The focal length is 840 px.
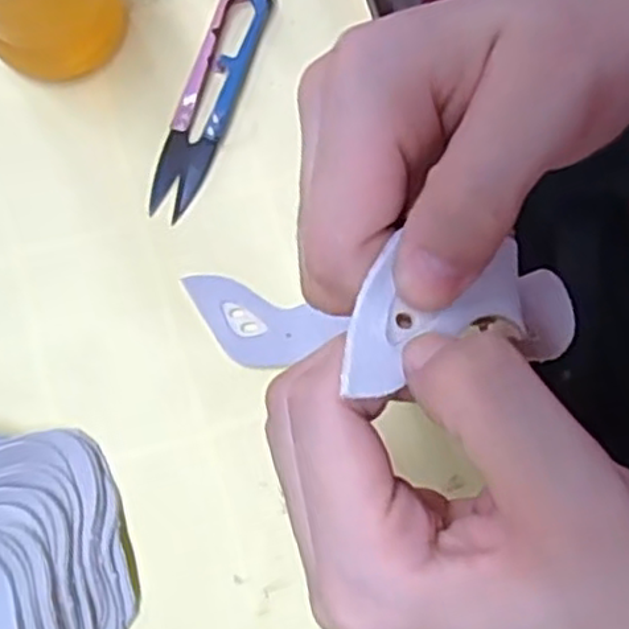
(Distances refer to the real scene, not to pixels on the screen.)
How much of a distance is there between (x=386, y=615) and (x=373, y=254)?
7.3 centimetres

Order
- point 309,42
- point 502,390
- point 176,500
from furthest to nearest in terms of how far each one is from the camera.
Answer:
1. point 309,42
2. point 176,500
3. point 502,390

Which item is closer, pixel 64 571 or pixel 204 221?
pixel 64 571

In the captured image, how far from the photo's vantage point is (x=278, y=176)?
32.1 centimetres

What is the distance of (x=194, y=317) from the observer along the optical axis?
31.0 cm

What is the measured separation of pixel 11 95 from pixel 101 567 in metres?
0.179

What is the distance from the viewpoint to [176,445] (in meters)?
0.303

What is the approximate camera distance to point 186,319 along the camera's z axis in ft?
1.017

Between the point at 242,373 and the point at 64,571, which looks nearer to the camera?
the point at 64,571

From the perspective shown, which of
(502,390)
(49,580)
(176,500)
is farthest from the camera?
(176,500)

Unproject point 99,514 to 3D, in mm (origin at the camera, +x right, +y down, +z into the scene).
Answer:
(-73, 68, 286)

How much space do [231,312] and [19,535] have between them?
104mm

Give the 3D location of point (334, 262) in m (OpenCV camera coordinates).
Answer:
(0.004, -0.011, 0.177)

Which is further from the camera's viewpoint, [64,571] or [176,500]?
[176,500]

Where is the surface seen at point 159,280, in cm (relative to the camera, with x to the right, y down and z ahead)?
(-5.8, -1.2, 31.3)

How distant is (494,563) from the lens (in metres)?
0.162

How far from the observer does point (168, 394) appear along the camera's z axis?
305 mm

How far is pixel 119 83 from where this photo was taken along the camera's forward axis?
32.9 cm

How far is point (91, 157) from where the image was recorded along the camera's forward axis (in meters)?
0.322

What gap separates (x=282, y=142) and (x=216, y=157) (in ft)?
0.086

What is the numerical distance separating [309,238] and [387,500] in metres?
0.058

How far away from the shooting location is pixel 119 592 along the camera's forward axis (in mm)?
283

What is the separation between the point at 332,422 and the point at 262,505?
5.58 inches
